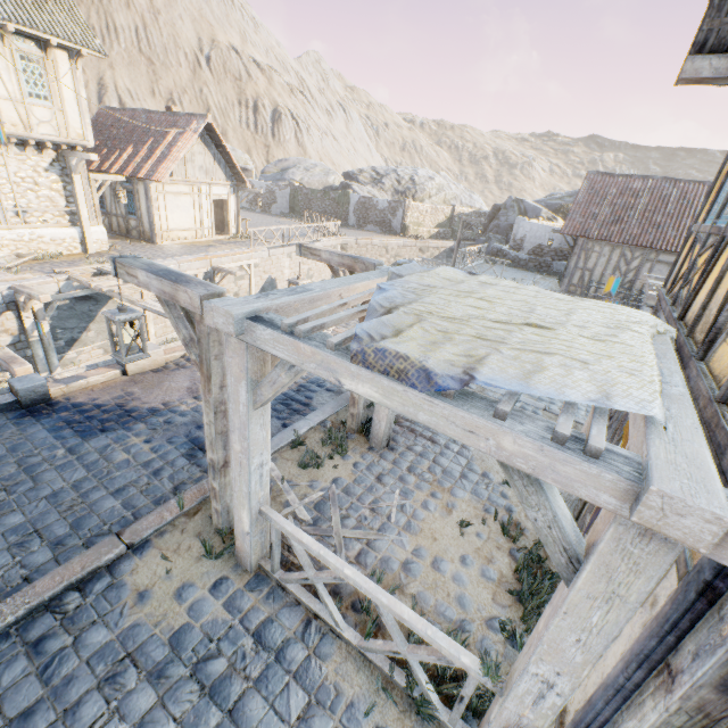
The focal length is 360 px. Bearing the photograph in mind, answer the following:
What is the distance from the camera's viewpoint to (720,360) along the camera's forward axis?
2385mm

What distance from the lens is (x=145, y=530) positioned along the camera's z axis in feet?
13.9

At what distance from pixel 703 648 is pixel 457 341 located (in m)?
1.80

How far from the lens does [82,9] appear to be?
5303 centimetres

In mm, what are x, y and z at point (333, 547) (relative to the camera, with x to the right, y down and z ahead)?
(-366, 2228, 4414)

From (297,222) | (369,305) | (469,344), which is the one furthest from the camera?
(297,222)

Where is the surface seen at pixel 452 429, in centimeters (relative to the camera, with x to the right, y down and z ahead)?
(48, 36, 198)

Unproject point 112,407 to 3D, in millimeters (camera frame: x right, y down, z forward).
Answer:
(-4356, 757, 6293)

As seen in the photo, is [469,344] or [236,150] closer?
[469,344]

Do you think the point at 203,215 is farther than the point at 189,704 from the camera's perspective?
Yes

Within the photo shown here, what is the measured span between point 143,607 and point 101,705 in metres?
0.75

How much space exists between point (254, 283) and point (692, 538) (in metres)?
20.8

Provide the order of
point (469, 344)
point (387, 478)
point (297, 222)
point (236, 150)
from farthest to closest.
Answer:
point (236, 150) > point (297, 222) > point (387, 478) > point (469, 344)

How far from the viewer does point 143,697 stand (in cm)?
298

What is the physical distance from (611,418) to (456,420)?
3.06 meters

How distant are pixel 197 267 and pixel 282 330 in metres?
15.9

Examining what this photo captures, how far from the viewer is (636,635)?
2.07 meters

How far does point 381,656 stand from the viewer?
3377 millimetres

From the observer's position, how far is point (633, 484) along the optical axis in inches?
61.4

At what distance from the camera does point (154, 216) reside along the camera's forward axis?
58.1 ft

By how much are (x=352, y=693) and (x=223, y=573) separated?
173 centimetres

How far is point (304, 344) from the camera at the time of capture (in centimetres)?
243

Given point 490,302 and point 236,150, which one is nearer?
point 490,302
